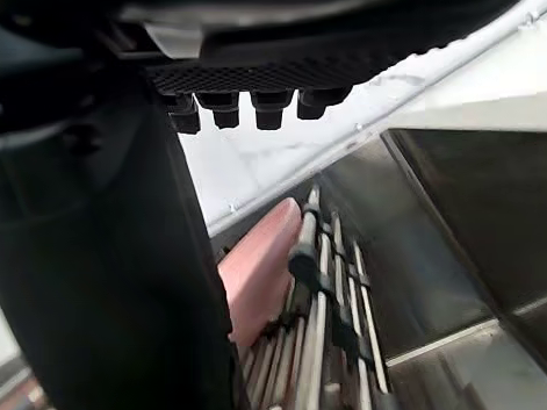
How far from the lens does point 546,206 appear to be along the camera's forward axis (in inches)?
8.57

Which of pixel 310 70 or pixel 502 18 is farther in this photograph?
pixel 502 18

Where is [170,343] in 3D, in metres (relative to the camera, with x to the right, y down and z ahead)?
(-0.019, 0.025, 0.065)

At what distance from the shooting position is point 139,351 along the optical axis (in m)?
0.06

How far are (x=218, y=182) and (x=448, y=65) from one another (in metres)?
0.34

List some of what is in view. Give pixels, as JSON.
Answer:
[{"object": "pink plate", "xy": [261, 261]}, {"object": "rack bars", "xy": [315, 342]}]

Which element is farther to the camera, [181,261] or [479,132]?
[479,132]

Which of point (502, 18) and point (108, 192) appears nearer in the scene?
point (108, 192)

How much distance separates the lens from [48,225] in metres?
0.05

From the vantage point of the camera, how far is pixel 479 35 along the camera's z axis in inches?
17.23

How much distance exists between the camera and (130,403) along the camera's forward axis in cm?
6.4

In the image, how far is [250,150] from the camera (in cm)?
50.5

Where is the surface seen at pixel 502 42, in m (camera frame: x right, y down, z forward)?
(0.273, -0.196, 0.434)

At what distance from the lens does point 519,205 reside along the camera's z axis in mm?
237

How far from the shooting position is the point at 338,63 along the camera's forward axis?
0.07 meters

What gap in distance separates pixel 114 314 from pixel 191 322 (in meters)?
0.02

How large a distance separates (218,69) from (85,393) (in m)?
0.06

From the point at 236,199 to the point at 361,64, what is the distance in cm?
45.9
